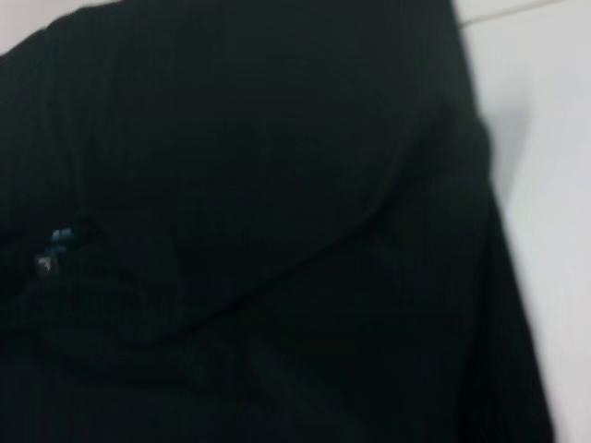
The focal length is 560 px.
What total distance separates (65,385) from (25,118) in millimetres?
251

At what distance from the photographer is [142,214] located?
357mm

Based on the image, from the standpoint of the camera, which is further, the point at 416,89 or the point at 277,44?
the point at 277,44

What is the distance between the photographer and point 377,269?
27.1cm

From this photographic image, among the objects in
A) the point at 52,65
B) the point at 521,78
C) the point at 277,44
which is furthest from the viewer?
the point at 52,65

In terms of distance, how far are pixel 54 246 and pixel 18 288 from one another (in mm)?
35

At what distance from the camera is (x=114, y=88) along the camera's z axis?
435 millimetres

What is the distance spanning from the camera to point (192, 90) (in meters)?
0.40

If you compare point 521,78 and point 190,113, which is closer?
point 521,78

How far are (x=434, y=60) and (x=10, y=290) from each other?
0.31m

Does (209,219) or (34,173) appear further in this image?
(34,173)

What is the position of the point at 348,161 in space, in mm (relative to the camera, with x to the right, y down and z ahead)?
(26, -34, 310)

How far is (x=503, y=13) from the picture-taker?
1.026 feet

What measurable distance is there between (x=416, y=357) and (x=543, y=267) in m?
0.07

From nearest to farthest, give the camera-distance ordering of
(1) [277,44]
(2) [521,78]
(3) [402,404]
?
(3) [402,404], (2) [521,78], (1) [277,44]

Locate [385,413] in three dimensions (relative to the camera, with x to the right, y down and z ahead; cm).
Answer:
(3.6, 8.1, 23.9)

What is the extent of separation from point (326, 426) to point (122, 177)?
226mm

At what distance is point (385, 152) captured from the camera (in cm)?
30.2

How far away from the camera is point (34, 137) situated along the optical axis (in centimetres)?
45.0

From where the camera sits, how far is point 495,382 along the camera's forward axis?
0.748ft

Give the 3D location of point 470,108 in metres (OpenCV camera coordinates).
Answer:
(0.087, -0.059, 0.290)

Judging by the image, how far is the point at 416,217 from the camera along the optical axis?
10.92 inches

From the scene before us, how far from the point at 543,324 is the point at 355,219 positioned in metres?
0.10
